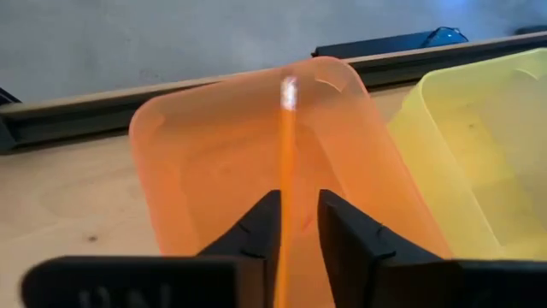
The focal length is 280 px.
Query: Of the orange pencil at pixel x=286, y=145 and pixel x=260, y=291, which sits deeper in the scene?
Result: the orange pencil at pixel x=286, y=145
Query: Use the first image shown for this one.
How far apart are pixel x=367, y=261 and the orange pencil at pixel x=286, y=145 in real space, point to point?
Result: approx. 0.149m
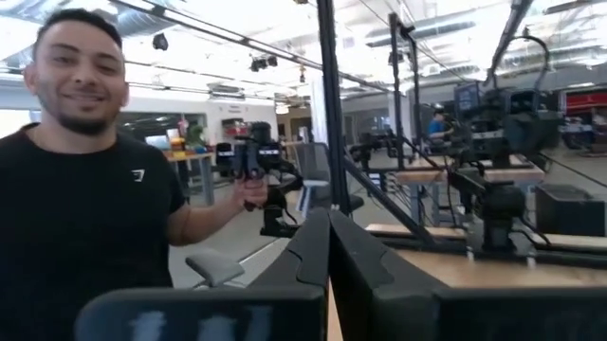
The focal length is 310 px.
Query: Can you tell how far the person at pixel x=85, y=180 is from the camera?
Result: approx. 0.555m
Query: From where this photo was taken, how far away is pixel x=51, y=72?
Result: approx. 0.501m
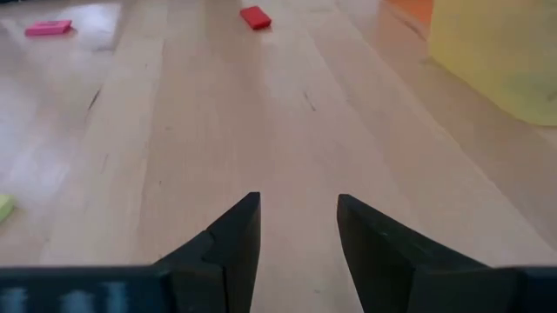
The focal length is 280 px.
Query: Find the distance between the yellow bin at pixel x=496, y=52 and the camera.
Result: approx. 0.170m
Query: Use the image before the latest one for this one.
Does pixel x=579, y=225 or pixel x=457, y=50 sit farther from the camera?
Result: pixel x=457, y=50
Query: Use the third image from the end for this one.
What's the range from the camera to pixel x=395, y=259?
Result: approx. 0.056m
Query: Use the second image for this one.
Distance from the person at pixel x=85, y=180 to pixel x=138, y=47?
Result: approx. 4.941m
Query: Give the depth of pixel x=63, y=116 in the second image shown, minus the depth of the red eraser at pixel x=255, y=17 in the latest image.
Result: 0.238m
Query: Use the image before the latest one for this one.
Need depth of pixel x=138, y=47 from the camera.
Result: approx. 4.615m
